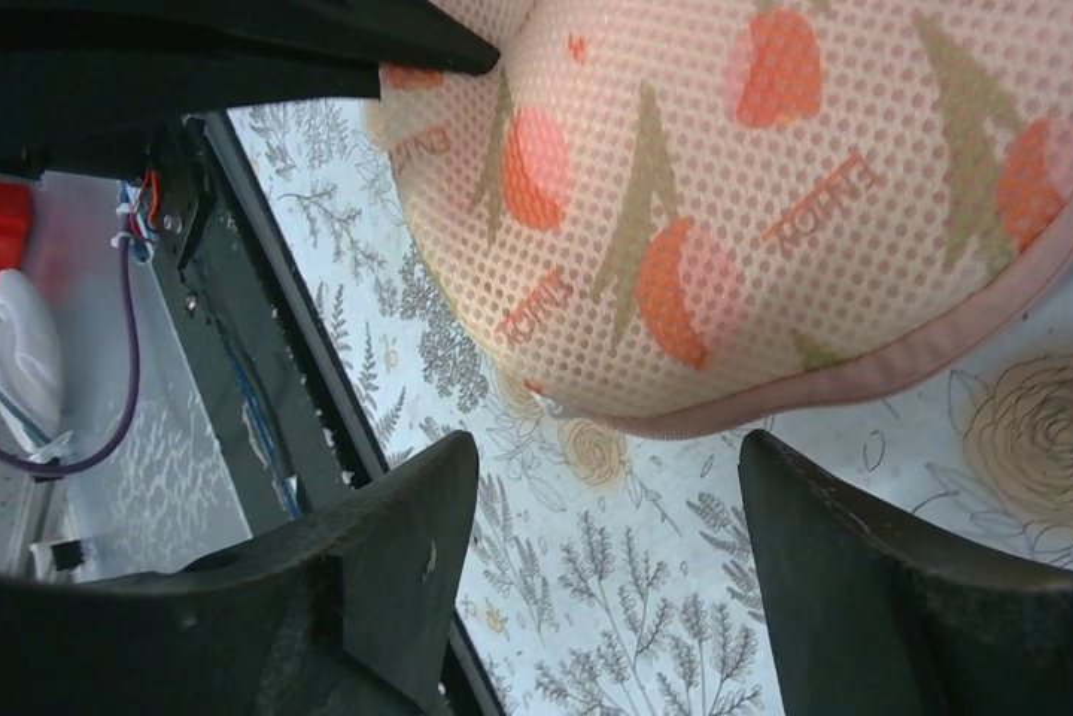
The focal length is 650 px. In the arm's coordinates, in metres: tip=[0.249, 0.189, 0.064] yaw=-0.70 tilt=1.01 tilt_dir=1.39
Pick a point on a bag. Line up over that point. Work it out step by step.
Bag: pixel (747, 197)
Spot straight below the gripper: (625, 440)
Error right in the picture ≈ 0.038 m
Error up in the picture ≈ 0.050 m
Picture right, in the arm's axes = (cos(yaw), sin(yaw)) = (cos(-0.70), sin(-0.70)) = (0.765, -0.644)
Picture up, in the arm's axes = (-sin(yaw), cos(yaw)) = (0.644, 0.765)
Move = error right × picture right + error up × picture up = 0.038 × (0.765, -0.644) + 0.050 × (0.644, 0.765) = (0.061, 0.014) m
Goal = tip + move = (0.249, 0.189) + (0.061, 0.014) = (0.310, 0.203) m
Length of the move = √(0.061² + 0.014²) = 0.063 m
Lined up to begin with (within 0.02 m)? 0.063 ≥ 0.02, so no
